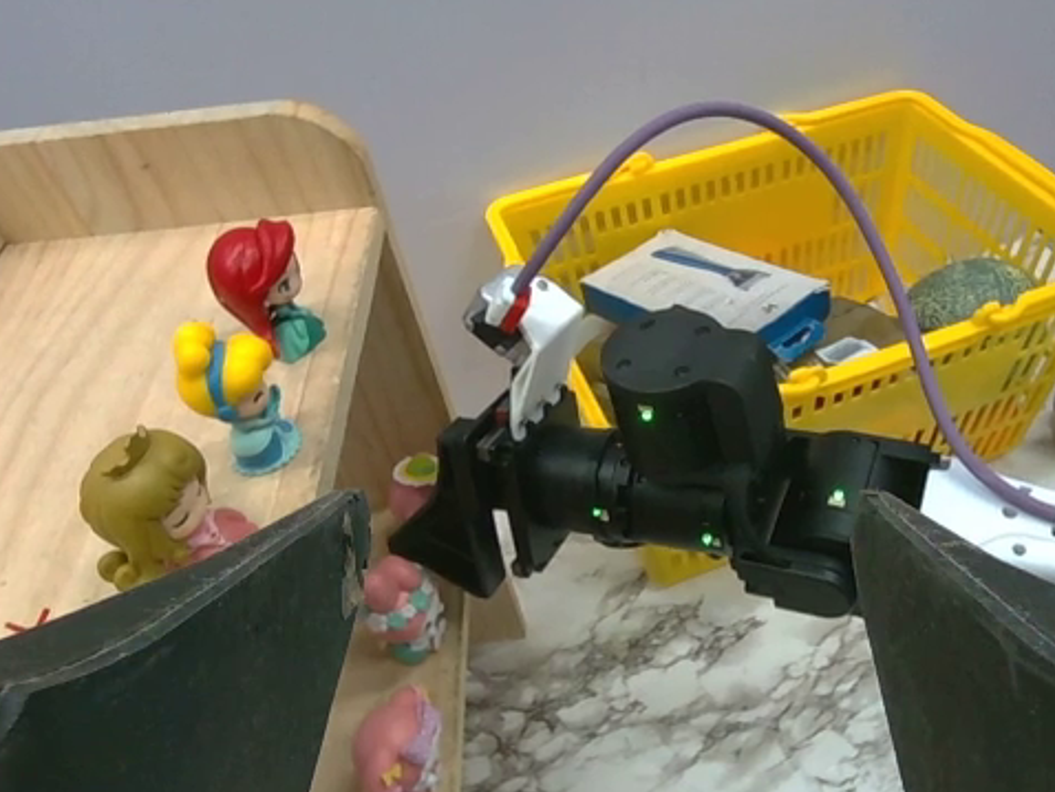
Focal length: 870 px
### Width of the red-haired toy at <252, 265> please.
approx. 0.028 metres

### which is deeper the basket or the pink toy at <400, 735>
the basket

### Quick question, how long is the red-haired toy at <252, 265>?
approx. 0.054 metres

